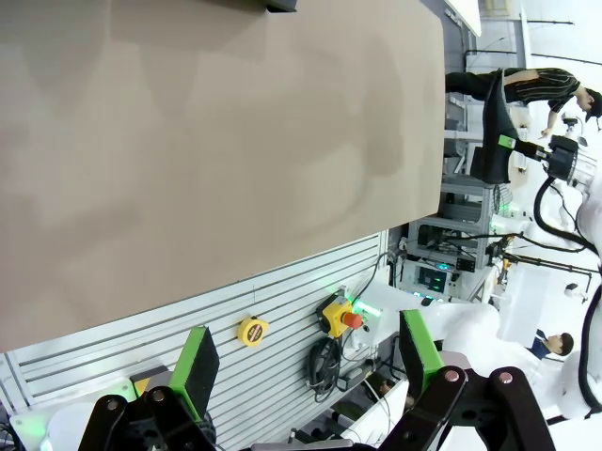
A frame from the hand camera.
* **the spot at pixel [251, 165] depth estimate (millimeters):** 453
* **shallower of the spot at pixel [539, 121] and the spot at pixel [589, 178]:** spot at pixel [589, 178]
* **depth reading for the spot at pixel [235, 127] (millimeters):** 422
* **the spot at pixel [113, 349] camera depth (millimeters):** 482
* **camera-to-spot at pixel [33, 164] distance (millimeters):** 253
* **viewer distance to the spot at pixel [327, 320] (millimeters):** 851
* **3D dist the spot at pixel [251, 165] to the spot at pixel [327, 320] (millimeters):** 527
